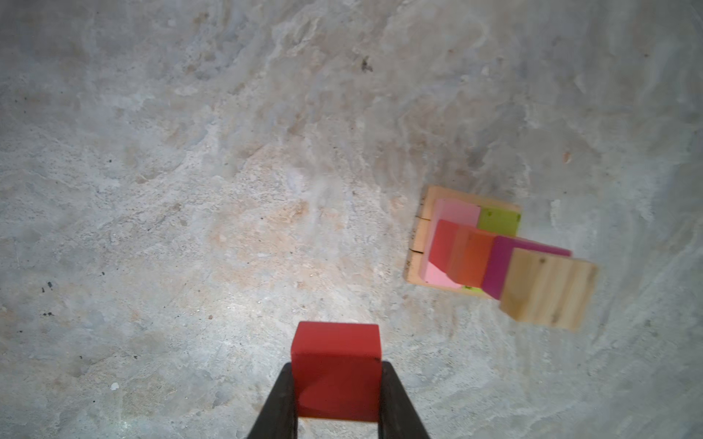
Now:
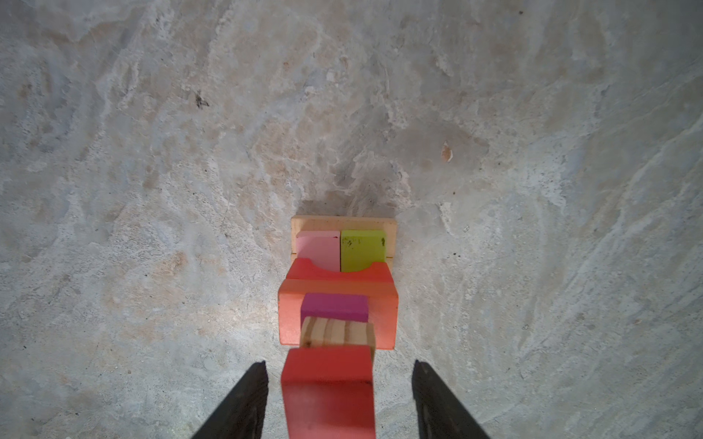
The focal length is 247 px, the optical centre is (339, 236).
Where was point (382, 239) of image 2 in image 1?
[518, 216]
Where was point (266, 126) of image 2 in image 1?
[418, 101]
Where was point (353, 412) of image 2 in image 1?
moved
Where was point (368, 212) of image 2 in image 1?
[489, 195]
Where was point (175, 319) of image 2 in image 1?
[278, 268]
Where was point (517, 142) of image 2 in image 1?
[624, 159]
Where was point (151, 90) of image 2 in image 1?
[323, 46]
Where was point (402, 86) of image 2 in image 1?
[542, 92]
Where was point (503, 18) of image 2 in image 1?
[633, 56]
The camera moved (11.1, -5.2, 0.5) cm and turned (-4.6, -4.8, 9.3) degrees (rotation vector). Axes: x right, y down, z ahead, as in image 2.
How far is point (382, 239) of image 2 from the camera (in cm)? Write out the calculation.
In image 1: (518, 216)
Lens distortion: small
With the camera's turn undone = (518, 216) rotated by (4.6, 4.8, -9.3) degrees = (547, 161)
Shift in x = 547 - 382 = 165 px
Pixels from centre = 547 - 339 = 208 px
Depth = (focal length * move right - pixels from centre * move ahead) / shift = (247 * 11.1 - 208 * 0.5) / 165 = (2741.7 - 104) / 165 = 2637.7 / 165 = 16.0 cm
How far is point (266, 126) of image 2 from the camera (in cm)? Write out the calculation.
In image 1: (418, 101)
Lens distortion: small, but non-square pixels can throw off triangulation
Depth: about 17.4 cm
